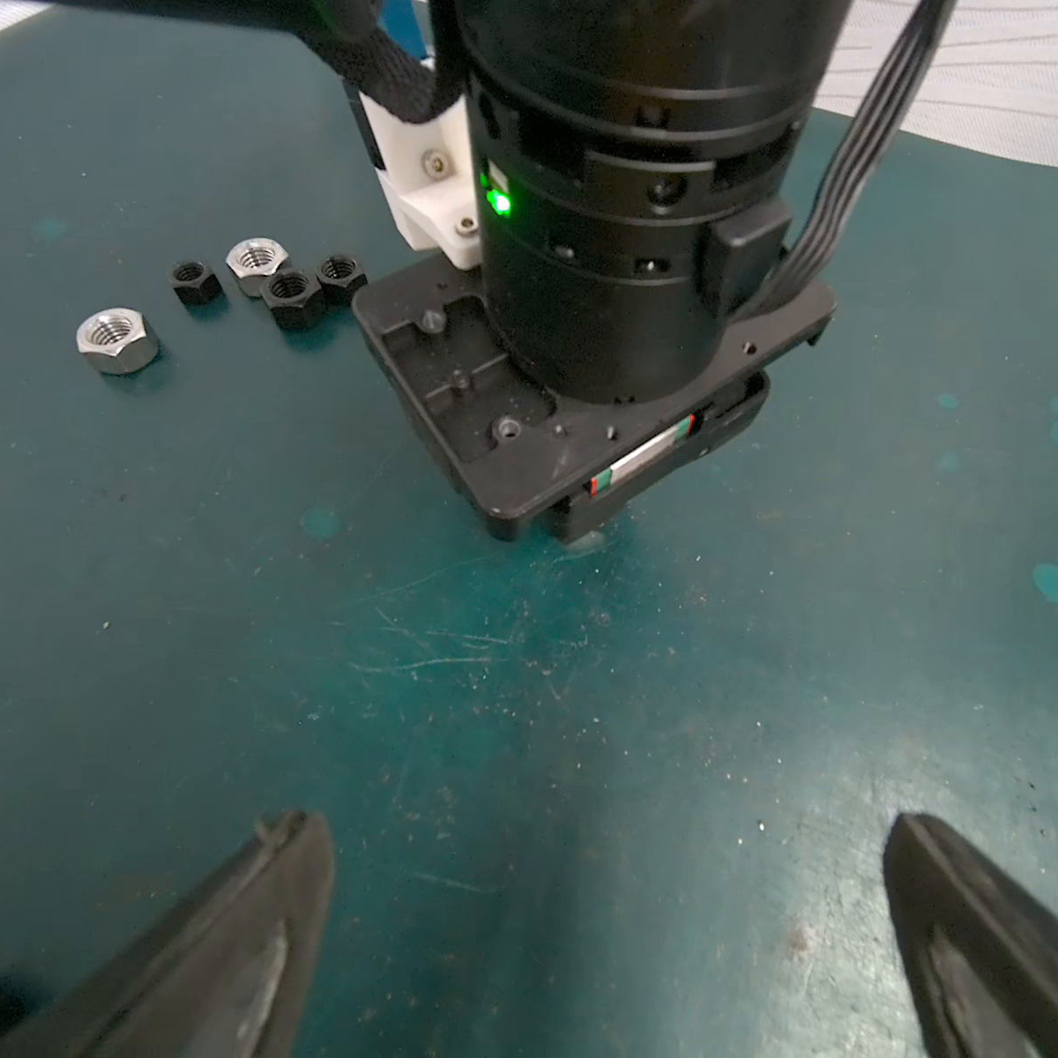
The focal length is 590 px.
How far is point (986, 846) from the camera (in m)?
0.178
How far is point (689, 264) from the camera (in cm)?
11.5
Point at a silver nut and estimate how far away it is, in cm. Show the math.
Pixel: (117, 342)
Endpoints: (98, 312), (135, 373)
Span in pixels = sqrt((135 - 98)**2 + (373 - 312)**2) = 71 px
True span ~ 3.0 cm
Depth = focal length * true span / span in pixels = 590 * 3.0 / 71 = 24.9 cm
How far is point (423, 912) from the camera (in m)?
0.159
